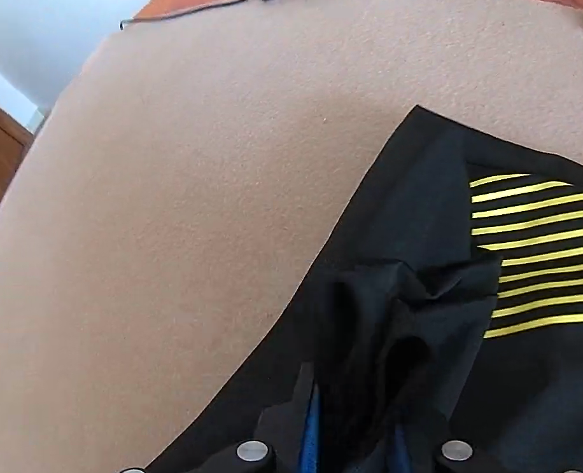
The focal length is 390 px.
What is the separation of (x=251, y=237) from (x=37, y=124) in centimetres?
169.1

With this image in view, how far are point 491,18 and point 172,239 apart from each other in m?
0.231

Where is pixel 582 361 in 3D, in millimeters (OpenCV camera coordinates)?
(95, 39, 98)

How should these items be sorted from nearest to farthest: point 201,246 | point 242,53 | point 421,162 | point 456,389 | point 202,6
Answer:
point 456,389, point 421,162, point 201,246, point 242,53, point 202,6

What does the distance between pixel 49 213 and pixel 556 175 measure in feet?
1.152

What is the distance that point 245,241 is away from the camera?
0.618 ft

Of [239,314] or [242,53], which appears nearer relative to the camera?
[239,314]

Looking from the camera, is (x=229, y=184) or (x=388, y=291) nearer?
(x=388, y=291)

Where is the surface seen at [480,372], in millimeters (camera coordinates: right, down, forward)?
(61, 44, 112)

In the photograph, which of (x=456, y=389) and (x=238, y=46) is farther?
(x=238, y=46)

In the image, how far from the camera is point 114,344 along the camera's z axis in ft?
0.647

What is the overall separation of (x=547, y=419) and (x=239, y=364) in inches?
4.87

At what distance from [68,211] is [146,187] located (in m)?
0.091

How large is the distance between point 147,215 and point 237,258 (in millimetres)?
78

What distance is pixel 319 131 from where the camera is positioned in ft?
0.657

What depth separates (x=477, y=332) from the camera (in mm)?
115

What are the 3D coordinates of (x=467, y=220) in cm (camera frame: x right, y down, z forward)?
(6.3, -0.7, 13.2)

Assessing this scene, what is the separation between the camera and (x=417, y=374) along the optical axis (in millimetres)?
115

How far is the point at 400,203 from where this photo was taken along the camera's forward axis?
0.457ft

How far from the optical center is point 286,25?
0.861 feet

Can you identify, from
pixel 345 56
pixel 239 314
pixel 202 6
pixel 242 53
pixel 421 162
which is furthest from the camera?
pixel 202 6

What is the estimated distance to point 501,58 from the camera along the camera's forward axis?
0.178 m

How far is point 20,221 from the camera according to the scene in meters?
0.320
